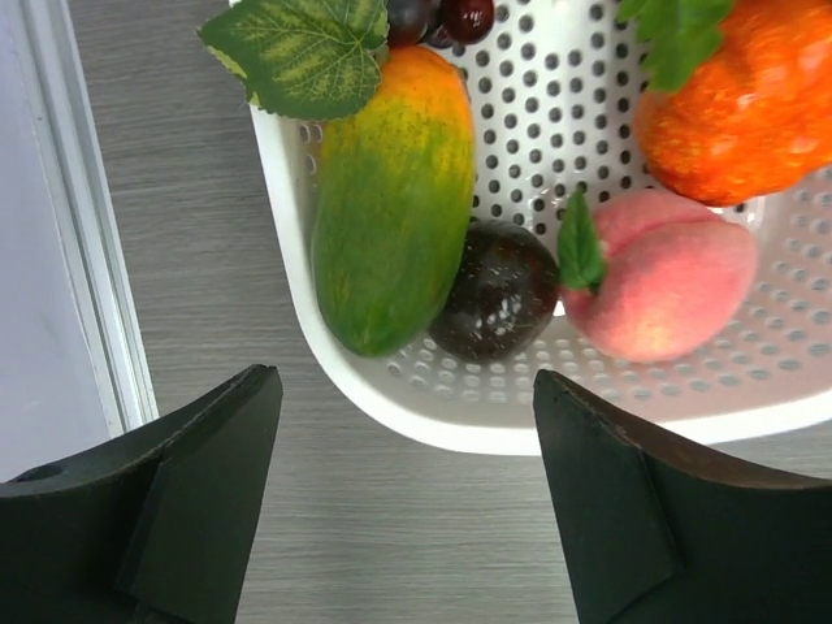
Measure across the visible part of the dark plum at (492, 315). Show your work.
True size ≈ 6.1 cm
Opposite edges: (474, 362), (526, 231)
Apparent size = √((526 − 474)² + (362 − 231)²) = 141 px
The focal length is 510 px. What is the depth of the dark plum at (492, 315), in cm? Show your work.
Distance from the camera = focal length × true size ÷ apparent size = 510 × 6.1 ÷ 141 = 22.1 cm
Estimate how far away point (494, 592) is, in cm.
32.5
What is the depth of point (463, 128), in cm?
17.7
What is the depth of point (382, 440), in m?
0.304
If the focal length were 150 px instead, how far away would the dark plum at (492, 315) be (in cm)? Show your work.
Distance from the camera = focal length × true size ÷ apparent size = 150 × 6.1 ÷ 141 = 6.5 cm
